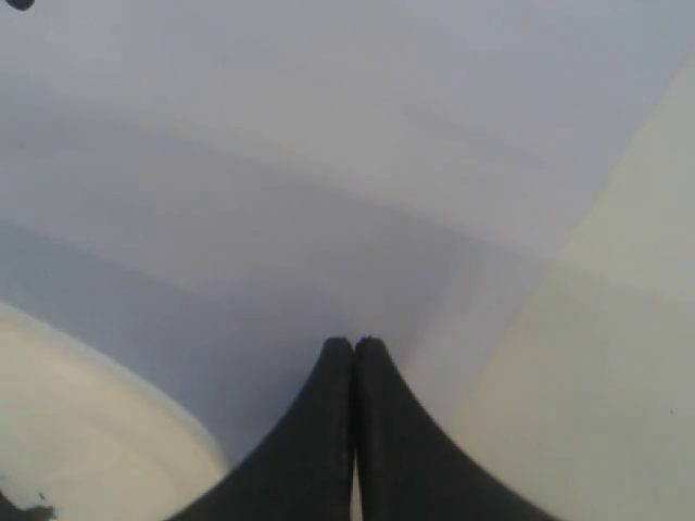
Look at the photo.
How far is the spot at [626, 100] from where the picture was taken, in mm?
roughly 157 mm
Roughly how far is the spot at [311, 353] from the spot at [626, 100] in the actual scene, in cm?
roughly 11.6 cm
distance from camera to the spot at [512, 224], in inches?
roughly 5.7 in
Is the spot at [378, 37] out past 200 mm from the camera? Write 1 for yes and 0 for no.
0
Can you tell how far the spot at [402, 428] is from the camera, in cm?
roughly 8.0 cm
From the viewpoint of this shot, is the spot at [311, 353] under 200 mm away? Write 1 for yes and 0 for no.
1
